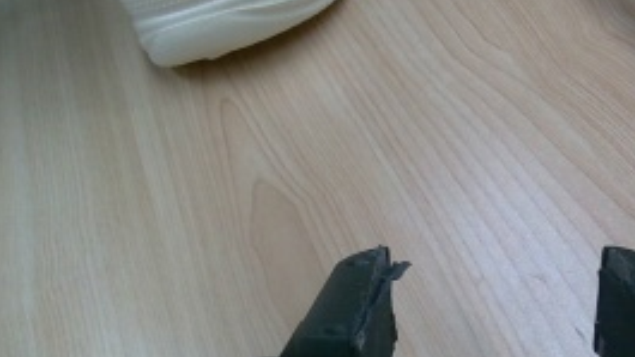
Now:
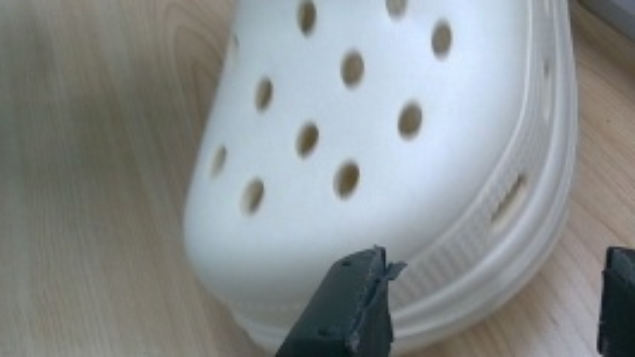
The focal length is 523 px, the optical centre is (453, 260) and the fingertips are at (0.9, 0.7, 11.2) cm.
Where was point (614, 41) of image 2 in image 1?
out of view
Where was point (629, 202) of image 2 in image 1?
out of view
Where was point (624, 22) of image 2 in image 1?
out of view
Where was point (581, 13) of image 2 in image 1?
out of view
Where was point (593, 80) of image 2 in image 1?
[629, 54]
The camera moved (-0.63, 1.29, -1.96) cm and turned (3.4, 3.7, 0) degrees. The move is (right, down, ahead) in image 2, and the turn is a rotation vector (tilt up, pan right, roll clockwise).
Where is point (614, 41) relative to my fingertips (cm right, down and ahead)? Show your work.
Same point in image 1: out of view, so can't triangulate
Depth by eye ≈ 28.3 cm
Right of the camera = (x - centre x) × depth / focal length = (614 - 453) × 28.3 / 523 = 8.7 cm
Down from the camera = (y - centre y) × depth / focal length = (41 - 260) × 28.3 / 523 = -11.9 cm
Offset = (right, down, depth) - fingertips = (8.7, -11.9, 28.3) - (0.9, 0.7, 11.2) = (7.8, -12.6, 17.1) cm
Between the fingers? no
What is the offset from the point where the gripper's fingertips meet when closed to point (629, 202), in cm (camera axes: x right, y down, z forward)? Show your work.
Same point in image 1: out of view, so can't triangulate
Depth by eye ≈ 22.7 cm
Right of the camera = (x - centre x) × depth / focal length = (629 - 453) × 22.7 / 523 = 7.6 cm
Down from the camera = (y - centre y) × depth / focal length = (202 - 260) × 22.7 / 523 = -2.5 cm
Offset = (right, down, depth) - fingertips = (7.6, -2.5, 22.7) - (0.9, 0.7, 11.2) = (6.7, -3.2, 11.5) cm
Between the fingers? no
